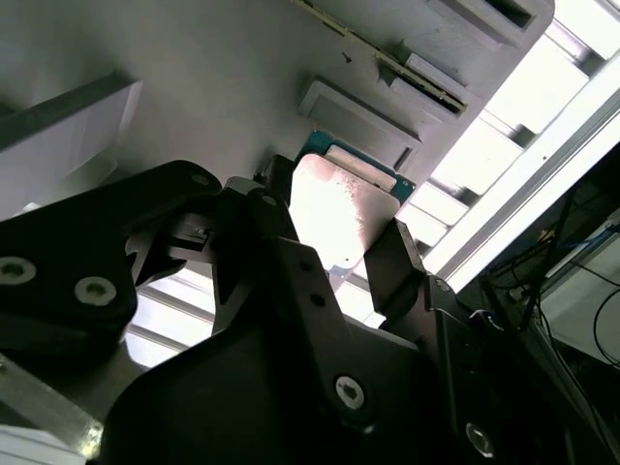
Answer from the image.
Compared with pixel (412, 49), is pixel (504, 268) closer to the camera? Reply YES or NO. NO
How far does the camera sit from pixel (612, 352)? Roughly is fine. 1294 mm
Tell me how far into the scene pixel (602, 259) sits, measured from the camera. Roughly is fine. 1066 mm
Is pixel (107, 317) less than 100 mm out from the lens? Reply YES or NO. YES
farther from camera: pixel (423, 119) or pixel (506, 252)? pixel (506, 252)
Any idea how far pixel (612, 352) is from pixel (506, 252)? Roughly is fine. 554 mm
